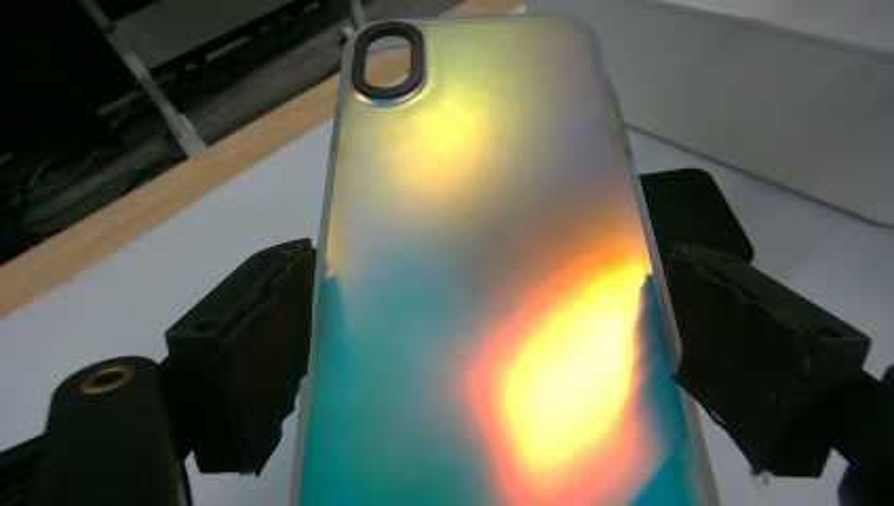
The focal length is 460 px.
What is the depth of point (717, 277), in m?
0.075
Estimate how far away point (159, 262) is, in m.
0.324
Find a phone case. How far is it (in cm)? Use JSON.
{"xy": [492, 395], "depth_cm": 7.6}
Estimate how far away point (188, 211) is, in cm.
35.4
